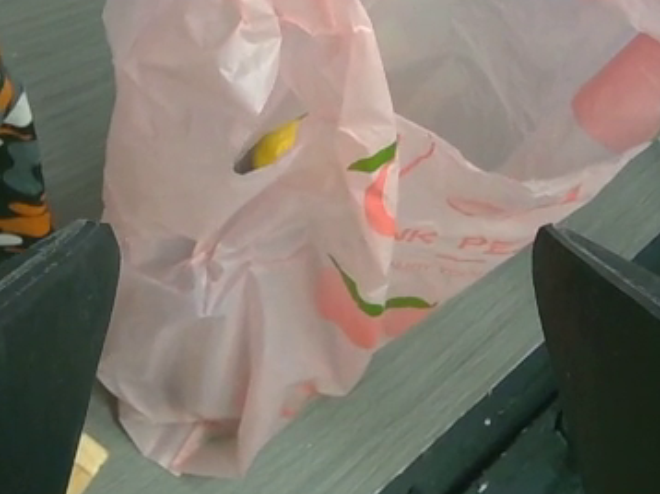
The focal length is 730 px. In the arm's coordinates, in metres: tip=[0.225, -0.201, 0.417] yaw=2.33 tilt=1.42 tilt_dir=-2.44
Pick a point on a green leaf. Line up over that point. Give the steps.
Green leaf: pixel (373, 163)
Where the gripper would land: (105, 469)
Offset right in the picture ≈ 0.060 m
Offset up in the picture ≈ 0.086 m
Picture right, in the arm's axes = (cos(yaw), sin(yaw)) = (cos(2.33), sin(2.33)) = (-0.688, 0.725)
Picture up, in the arm's axes = (-sin(yaw), cos(yaw)) = (-0.725, -0.688)
Move = offset right × picture right + offset up × picture up = 0.060 × (-0.688, 0.725) + 0.086 × (-0.725, -0.688) = (-0.104, -0.016) m
Target = tip + move = (0.225, -0.201) + (-0.104, -0.016) = (0.121, -0.217) m
Distance to move = √((-0.104)² + (-0.016)²) = 0.105 m
Lined up before the move (within 0.02 m)? 0.105 ≥ 0.02, so no
